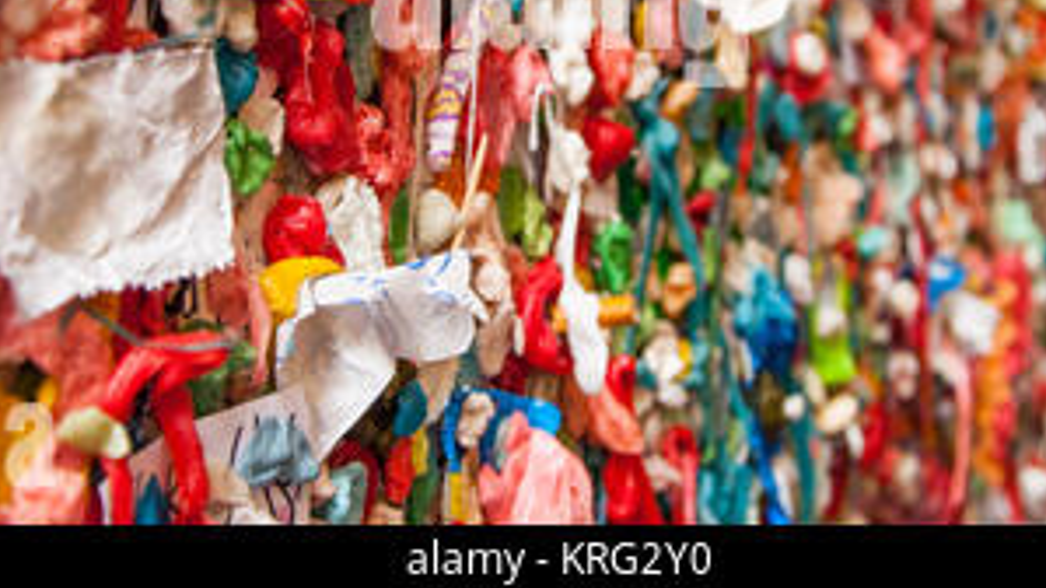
Of the two, the crumpled white napkin @ <92, 169> and the folded paper note @ <369, 337>, which is closest to the camera?
crumpled white napkin
Find the real distance, not the image one, between the crumpled white napkin @ <92, 169> and the folded paper note @ <369, 337>. In centimeters, please. Just the number.
10
